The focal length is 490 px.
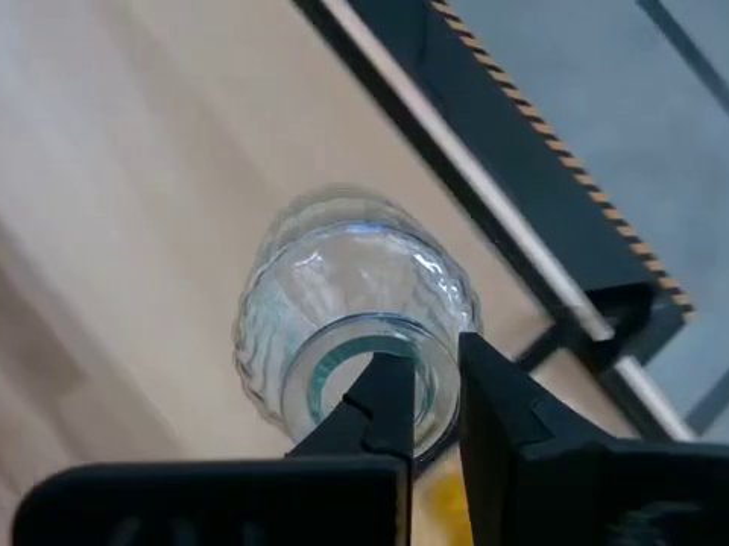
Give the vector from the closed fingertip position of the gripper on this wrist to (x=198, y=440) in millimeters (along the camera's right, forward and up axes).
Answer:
(-98, 141, -66)

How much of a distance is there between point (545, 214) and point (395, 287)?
131.3 centimetres

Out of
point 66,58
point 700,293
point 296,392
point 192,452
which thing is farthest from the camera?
point 700,293

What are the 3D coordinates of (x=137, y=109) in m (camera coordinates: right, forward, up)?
(-0.123, 0.271, 0.088)

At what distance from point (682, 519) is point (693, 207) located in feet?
5.493

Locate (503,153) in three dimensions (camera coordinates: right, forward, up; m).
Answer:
(0.382, 1.333, 0.326)

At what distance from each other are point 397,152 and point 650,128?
57.32 inches

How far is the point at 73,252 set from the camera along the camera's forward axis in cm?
25.6

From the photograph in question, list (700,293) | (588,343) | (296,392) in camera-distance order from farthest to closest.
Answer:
(700,293)
(588,343)
(296,392)

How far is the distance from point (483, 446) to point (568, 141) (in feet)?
4.875

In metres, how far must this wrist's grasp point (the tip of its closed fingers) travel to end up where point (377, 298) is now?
0.019

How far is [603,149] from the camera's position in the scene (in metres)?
1.392

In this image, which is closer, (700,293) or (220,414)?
(220,414)

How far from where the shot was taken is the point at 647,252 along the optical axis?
1354 mm

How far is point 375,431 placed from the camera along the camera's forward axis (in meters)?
0.065

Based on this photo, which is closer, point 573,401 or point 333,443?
point 333,443

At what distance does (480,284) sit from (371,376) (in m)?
0.204

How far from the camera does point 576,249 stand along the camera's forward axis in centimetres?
132.1

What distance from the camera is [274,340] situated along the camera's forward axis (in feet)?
0.399

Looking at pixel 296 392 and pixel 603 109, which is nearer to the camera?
pixel 296 392

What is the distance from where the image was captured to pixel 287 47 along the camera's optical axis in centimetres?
28.5

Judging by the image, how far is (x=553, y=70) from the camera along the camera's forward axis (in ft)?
4.633

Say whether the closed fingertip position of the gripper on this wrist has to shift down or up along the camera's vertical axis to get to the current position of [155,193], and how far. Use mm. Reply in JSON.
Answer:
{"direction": "up", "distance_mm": 61}

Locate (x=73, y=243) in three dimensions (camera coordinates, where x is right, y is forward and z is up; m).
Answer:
(-0.149, 0.257, 0.015)

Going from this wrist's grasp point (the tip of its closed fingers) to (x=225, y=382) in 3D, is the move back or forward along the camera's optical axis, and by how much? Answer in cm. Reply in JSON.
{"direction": "forward", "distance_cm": 14.7}

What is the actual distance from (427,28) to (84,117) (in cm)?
128.7

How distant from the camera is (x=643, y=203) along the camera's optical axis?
54.39 inches
